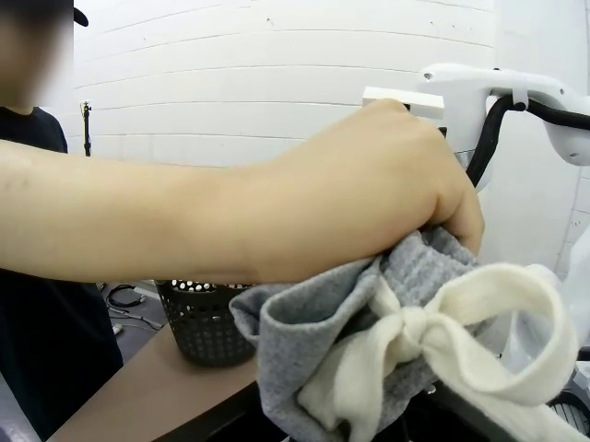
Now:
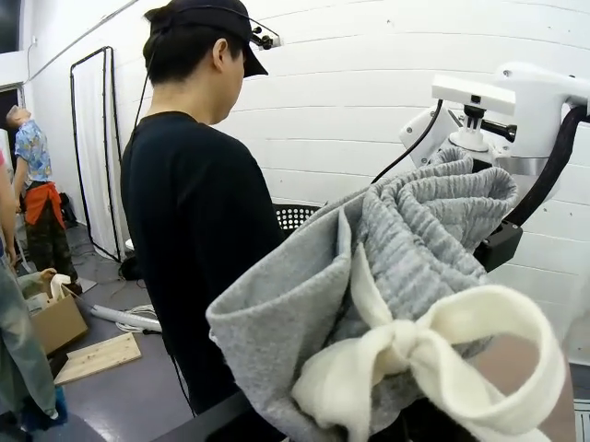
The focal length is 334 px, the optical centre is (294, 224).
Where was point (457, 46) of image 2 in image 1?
[333, 42]
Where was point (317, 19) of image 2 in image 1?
[203, 18]
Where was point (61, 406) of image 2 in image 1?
out of view
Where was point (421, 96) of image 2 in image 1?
[294, 91]
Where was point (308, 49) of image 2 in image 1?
[192, 47]
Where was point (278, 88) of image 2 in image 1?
[162, 85]
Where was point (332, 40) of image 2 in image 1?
[214, 39]
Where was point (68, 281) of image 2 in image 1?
out of view
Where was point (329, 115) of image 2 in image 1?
[206, 111]
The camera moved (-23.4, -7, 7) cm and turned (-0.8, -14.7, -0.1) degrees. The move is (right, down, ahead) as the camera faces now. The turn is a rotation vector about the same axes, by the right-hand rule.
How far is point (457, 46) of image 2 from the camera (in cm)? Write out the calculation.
In image 1: (333, 42)
Lens distortion: too large to triangulate
Depth ≈ 137.5 cm
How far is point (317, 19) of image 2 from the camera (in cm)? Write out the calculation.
In image 1: (203, 18)
Lens distortion: too large to triangulate
Depth ≈ 166.3 cm
